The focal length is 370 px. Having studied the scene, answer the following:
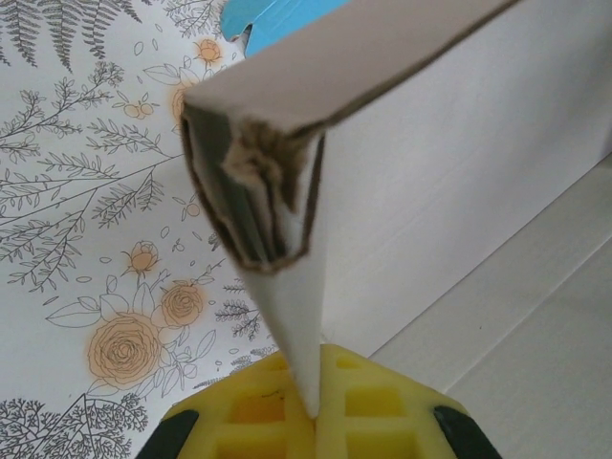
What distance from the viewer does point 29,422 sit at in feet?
0.611

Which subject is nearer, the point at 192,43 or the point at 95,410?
the point at 95,410

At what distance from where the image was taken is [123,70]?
253 millimetres

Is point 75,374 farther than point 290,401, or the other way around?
point 75,374

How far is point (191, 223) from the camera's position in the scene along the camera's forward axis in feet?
0.849

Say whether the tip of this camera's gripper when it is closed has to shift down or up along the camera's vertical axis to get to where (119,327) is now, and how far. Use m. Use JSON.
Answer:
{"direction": "down", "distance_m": 0.023}

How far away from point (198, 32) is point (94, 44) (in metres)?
0.081

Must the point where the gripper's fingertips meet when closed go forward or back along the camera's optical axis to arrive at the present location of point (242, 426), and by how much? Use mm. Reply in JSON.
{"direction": "back", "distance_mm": 34}

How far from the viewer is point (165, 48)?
0.275 metres

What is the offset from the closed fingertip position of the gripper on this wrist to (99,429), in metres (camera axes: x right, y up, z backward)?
(-0.117, -0.075, -0.109)

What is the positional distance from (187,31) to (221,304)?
0.213 metres

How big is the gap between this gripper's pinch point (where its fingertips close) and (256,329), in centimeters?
18.5

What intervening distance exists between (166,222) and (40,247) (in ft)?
0.233

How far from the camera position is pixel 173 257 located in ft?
0.809

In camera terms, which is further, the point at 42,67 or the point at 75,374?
the point at 42,67

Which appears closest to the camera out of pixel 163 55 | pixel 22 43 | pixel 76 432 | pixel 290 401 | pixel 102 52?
pixel 290 401

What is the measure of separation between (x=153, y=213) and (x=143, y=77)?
0.323ft

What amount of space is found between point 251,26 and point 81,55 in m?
0.143

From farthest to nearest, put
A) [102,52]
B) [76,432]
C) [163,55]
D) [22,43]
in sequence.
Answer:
[163,55] > [102,52] > [22,43] > [76,432]

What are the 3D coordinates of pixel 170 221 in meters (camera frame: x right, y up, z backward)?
(-0.093, 0.006, -0.250)

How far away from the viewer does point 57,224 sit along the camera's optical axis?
0.211 meters

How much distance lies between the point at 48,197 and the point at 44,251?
3.2 cm

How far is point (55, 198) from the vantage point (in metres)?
0.213

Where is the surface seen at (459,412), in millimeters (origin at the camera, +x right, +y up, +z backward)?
(25, -30, -61)

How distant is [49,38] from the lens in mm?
229

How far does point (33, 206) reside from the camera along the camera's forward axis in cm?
20.6

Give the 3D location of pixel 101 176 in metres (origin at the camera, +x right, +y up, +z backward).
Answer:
(-0.129, 0.033, -0.230)
